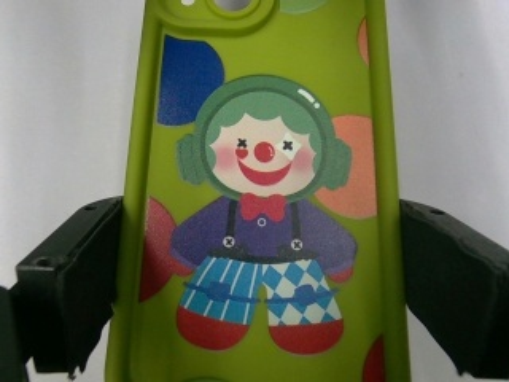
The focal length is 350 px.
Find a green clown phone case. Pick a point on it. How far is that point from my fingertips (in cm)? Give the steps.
Where the fingertips would meet: at (249, 217), depth: about 11.2 cm
Green clown phone case: at (261, 288), depth: about 8.0 cm
Ahead = object depth - fingertip depth = 8.0 - 11.2 = -3.2 cm
Right of the fingertips: about 0.0 cm
Down from the fingertips: about 1.4 cm
Distance = sqrt(ahead^2 + right^2 + down^2) = sqrt((-3.2)^2 + 0.0^2 + 1.4^2) = 3.5 cm
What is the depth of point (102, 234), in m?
0.074
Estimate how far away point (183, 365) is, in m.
0.078
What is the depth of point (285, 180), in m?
0.085
